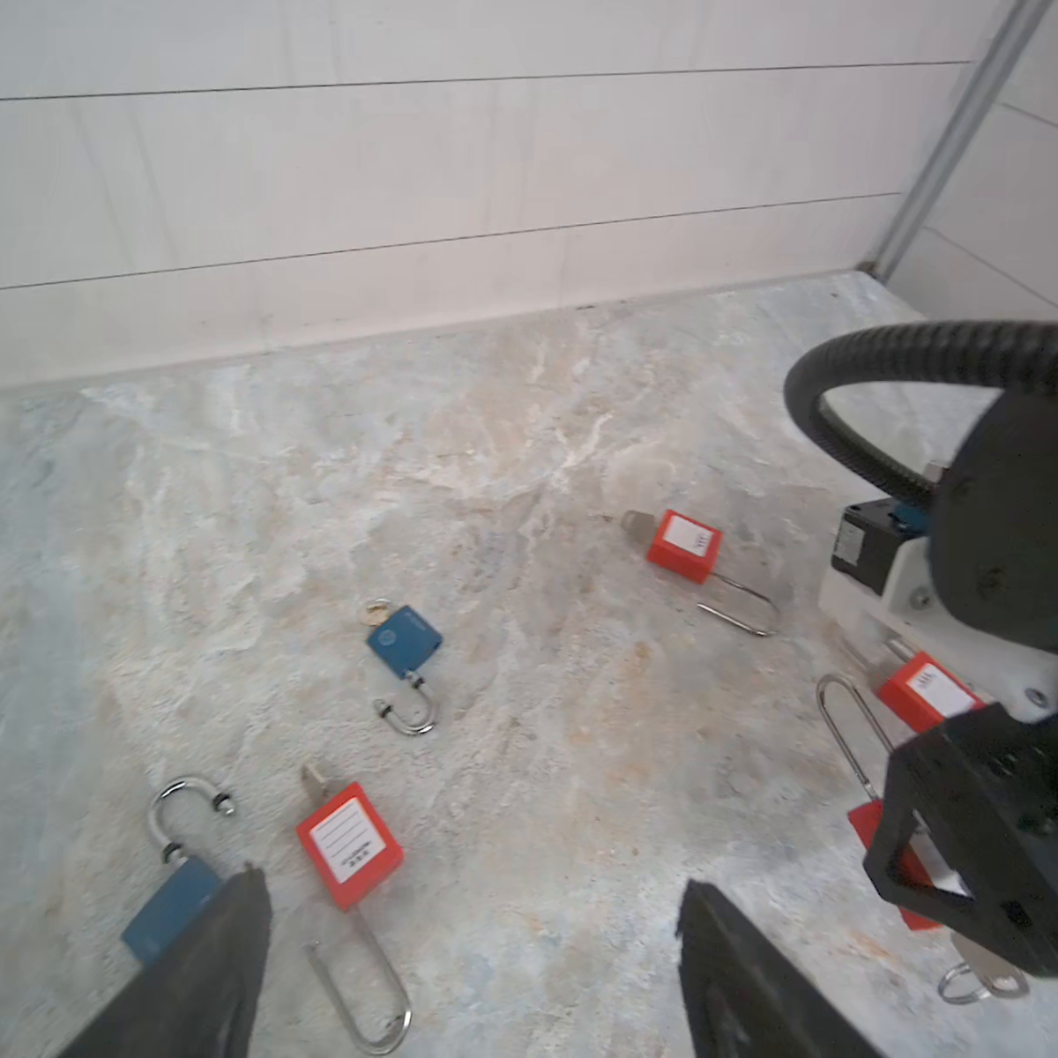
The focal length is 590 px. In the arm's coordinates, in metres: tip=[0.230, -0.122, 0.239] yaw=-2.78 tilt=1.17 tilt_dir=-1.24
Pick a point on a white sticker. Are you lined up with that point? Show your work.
White sticker: pixel (348, 839)
Where the gripper would land if lowered straight down: (432, 1031)
Error right in the picture ≈ -0.046 m
Error up in the picture ≈ 0.074 m
Picture right, in the arm's axes = (cos(yaw), sin(yaw)) = (cos(-2.78), sin(-2.78)) = (-0.935, -0.354)
Picture up, in the arm's axes = (-sin(yaw), cos(yaw)) = (0.354, -0.935)
Move = error right × picture right + error up × picture up = -0.046 × (-0.935, -0.354) + 0.074 × (0.354, -0.935) = (0.069, -0.053) m
Target = tip + move = (0.230, -0.122) + (0.069, -0.053) = (0.299, -0.175) m
Distance to move = √(0.069² + (-0.053)²) = 0.087 m
Lined up (within 0.02 m)? 0.087 ≥ 0.02, so no
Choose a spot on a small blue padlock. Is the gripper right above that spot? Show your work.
Small blue padlock: pixel (148, 931)
Where the gripper would land if lowered straight down: (432, 1031)
Error right in the picture ≈ -0.136 m
Error up in the picture ≈ 0.036 m
Picture right, in the arm's axes = (cos(yaw), sin(yaw)) = (cos(-2.78), sin(-2.78)) = (-0.935, -0.354)
Picture up, in the arm's axes = (-sin(yaw), cos(yaw)) = (0.354, -0.935)
Move = error right × picture right + error up × picture up = -0.136 × (-0.935, -0.354) + 0.036 × (0.354, -0.935) = (0.140, 0.014) m
Target = tip + move = (0.230, -0.122) + (0.140, 0.014) = (0.370, -0.108) m
Distance to move = √(0.140² + 0.014²) = 0.141 m
Lined up (within 0.02 m)? 0.141 ≥ 0.02, so no
